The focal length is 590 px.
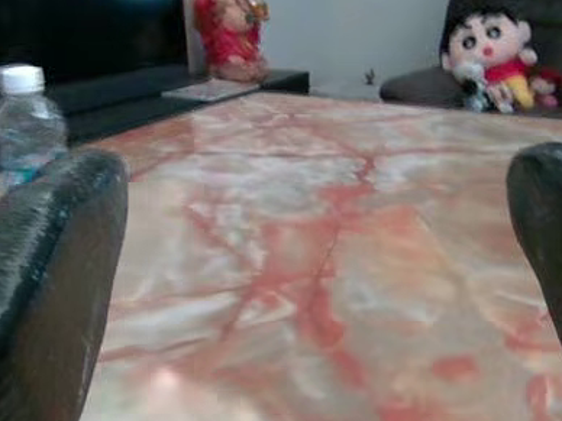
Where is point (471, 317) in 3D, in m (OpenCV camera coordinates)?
(0.113, 0.065, 0.368)

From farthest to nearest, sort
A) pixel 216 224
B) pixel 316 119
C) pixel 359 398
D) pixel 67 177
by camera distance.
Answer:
pixel 316 119 > pixel 216 224 > pixel 359 398 > pixel 67 177

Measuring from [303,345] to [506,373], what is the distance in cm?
10.7

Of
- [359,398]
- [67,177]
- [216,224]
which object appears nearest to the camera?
[67,177]

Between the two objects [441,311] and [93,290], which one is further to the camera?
[441,311]

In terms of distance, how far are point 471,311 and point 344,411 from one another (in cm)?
12.5

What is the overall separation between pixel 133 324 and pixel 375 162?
0.371 meters

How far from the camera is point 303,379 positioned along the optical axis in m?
0.312

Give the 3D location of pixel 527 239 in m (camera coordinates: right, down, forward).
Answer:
(0.041, 0.005, 0.102)

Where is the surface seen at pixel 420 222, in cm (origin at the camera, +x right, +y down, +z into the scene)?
(11.4, 0.9, 50.2)

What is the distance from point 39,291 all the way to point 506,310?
0.358 meters

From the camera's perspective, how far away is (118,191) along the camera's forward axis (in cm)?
9.3

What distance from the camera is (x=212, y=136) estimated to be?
0.768 m

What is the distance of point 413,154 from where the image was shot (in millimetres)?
685

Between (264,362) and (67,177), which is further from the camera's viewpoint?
(264,362)

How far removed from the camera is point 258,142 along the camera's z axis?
73.1cm

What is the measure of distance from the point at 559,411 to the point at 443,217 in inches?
9.16

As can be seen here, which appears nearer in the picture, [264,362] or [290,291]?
[264,362]

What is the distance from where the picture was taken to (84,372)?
0.081 metres

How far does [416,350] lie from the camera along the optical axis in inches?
13.22

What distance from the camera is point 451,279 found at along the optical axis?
411 mm

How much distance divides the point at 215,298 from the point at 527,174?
0.305m

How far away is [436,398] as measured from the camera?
11.81 inches
